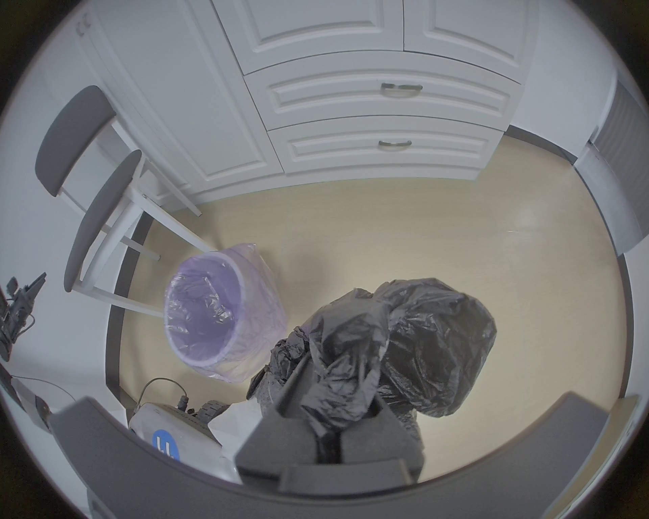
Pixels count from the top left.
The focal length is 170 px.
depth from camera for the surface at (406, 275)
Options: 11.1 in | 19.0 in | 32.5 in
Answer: 19.0 in
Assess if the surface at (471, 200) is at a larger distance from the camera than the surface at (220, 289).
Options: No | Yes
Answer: Yes
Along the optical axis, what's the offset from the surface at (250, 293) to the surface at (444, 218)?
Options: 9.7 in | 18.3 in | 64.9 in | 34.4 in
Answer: 9.7 in
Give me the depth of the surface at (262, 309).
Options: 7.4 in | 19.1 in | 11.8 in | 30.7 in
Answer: 11.8 in
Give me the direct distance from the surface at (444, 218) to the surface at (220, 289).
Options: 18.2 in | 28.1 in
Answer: 28.1 in
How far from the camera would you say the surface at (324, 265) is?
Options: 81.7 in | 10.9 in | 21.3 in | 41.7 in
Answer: 21.3 in
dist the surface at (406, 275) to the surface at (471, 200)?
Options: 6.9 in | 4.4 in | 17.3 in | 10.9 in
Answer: 17.3 in
